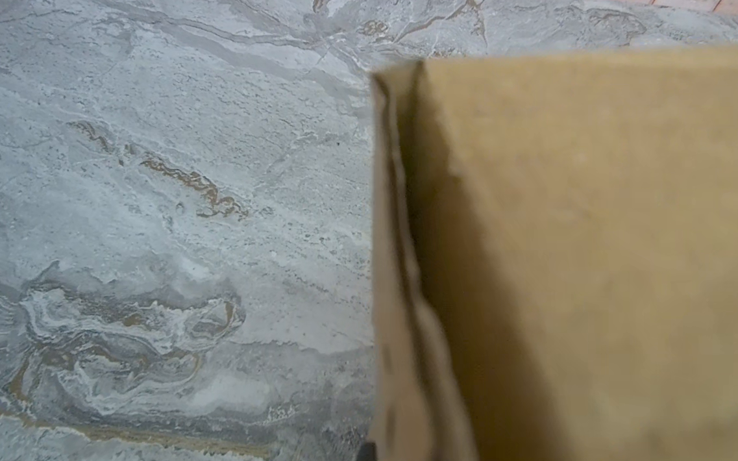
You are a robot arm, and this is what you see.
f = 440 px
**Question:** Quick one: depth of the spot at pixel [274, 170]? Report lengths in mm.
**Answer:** around 269 mm

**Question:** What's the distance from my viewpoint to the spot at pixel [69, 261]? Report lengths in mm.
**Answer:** around 233 mm

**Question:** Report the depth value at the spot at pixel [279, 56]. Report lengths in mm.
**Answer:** around 314 mm

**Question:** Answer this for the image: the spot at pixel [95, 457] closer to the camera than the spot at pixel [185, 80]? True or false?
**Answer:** true

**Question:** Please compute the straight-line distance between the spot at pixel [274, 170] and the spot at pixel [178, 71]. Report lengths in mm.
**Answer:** around 102 mm

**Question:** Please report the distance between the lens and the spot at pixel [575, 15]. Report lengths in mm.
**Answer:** around 372 mm

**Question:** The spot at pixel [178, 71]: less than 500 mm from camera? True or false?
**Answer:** true

